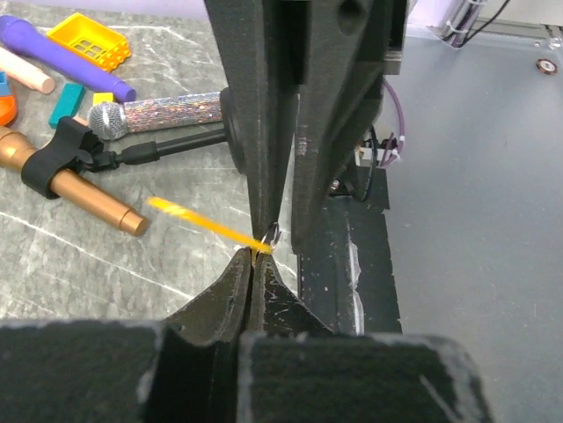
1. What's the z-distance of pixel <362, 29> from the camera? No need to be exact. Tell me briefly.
Approximately 112 mm.
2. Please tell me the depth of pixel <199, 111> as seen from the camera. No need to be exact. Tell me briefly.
519 mm from the camera.
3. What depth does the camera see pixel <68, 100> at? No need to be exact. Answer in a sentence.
That's 523 mm.
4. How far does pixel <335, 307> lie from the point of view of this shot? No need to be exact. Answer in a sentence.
I'd say 445 mm.
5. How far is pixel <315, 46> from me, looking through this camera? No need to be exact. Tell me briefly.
116 mm or so.
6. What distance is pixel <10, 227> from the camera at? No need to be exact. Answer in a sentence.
That's 442 mm.
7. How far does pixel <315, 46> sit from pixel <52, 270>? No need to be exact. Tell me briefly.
Just about 428 mm.
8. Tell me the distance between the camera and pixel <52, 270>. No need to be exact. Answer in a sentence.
The camera is 425 mm from pixel <52, 270>.
